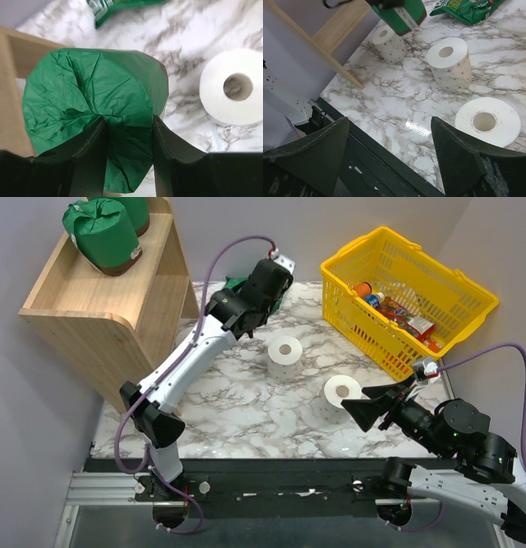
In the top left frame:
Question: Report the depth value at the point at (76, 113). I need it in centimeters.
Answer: 14.0 centimeters

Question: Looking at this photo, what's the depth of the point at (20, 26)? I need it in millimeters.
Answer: 602 millimeters

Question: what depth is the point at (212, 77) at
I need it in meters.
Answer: 0.269 meters

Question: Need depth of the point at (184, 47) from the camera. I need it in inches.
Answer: 15.5 inches

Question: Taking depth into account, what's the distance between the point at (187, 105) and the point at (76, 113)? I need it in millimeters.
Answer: 302 millimeters

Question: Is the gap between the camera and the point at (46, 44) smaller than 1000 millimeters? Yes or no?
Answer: Yes

